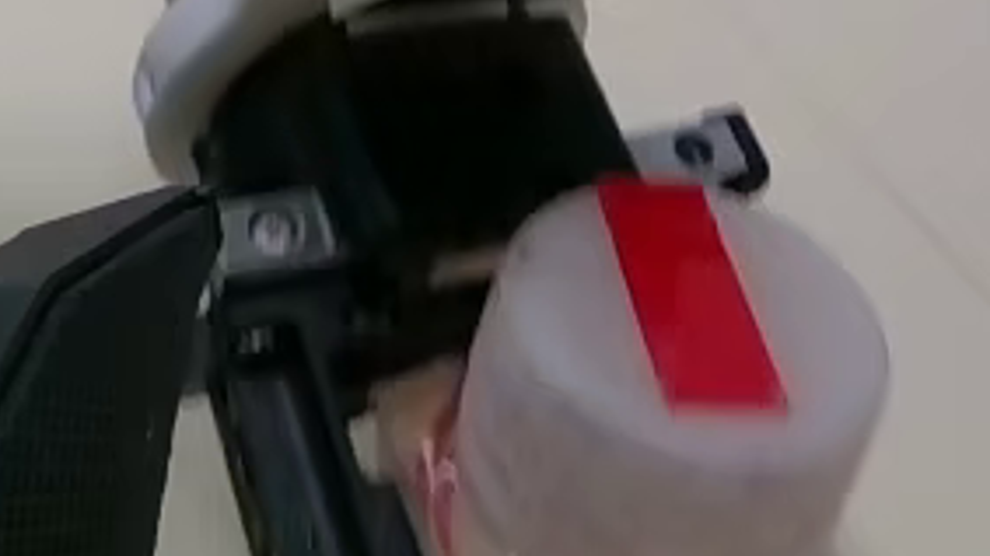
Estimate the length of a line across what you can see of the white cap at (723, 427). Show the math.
Actual span ≈ 3.7 cm
Edges: (477, 340), (857, 474)
Span in pixels = √((857 - 477)² + (474 - 340)²) = 403 px
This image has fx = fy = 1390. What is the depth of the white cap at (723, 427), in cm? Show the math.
Distance from the camera = focal length × actual span / span in pixels = 1390 × 3.7 / 403 = 12.8 cm
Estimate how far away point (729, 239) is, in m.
0.138
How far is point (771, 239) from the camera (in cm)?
13.9
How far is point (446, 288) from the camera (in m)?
0.164
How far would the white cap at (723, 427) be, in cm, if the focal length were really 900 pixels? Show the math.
Distance from the camera = focal length × actual span / span in pixels = 900 × 3.7 / 403 = 8.3 cm
